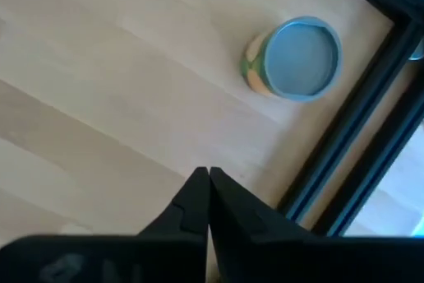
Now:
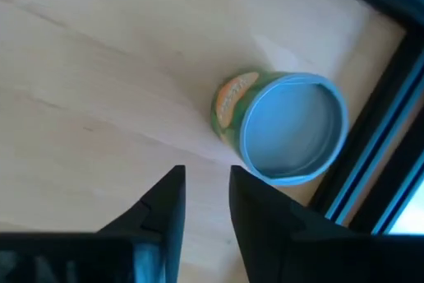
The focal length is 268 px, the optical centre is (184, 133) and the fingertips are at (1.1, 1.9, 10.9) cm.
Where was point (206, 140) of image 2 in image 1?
[238, 86]
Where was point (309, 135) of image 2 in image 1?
[315, 66]
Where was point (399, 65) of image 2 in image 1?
[388, 45]
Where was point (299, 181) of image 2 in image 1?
[308, 98]
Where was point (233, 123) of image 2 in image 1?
[259, 54]
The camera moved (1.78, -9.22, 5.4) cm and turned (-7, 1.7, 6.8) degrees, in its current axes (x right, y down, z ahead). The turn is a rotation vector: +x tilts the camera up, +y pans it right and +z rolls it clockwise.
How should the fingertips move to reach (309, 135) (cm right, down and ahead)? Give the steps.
Match in image 1: (315, 66)
Lens distortion: small
Without the rotation = (315, 66) rotated by (7, -1.7, -6.8) degrees = (300, 16)
Shift in y = 16 - 135 = -119 px
Pixels from centre = 16 - 133 = -117 px
Depth = (focal length × move down - pixels from centre × move ahead) / shift = (268 × (-9.22) - (-117) × 5.4) / (-119) = (-2470.96 - (-631.8)) / (-119) = -1839.16 / (-119) = 15.5 cm
Right of the camera = (x - centre x) × depth / focal length = (309 - 184) × 15.5 / 268 = 7.2 cm
Down from the camera = (y - centre y) × depth / focal length = (135 - 133) × 15.5 / 268 = 0.1 cm
Offset = (right, down, depth) - fingertips = (7.2, 0.1, 15.5) - (1.1, 1.9, 10.9) = (6.1, -1.8, 4.6) cm
Between the fingers? no
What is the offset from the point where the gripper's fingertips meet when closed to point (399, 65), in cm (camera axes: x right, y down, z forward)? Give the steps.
Match in image 1: (388, 45)
Lens distortion: small
Without the rotation = (388, 45) rotated by (7, -1.7, -6.8) degrees = (372, -15)
Shift in y = -15 - 65 = -80 px
Pixels from centre = -15 - 133 = -148 px
Depth = (focal length × move down - pixels from centre × move ahead) / shift = (268 × (-9.22) - (-148) × 5.4) / (-80) = (-2470.96 - (-799.2)) / (-80) = -1671.76 / (-80) = 20.9 cm
Right of the camera ≈ 17.1 cm
Down from the camera ≈ -5.4 cm
Offset = (right, down, depth) - fingertips = (17.1, -5.4, 20.9) - (1.1, 1.9, 10.9) = (16.0, -7.3, 10.0) cm
Between the fingers? no
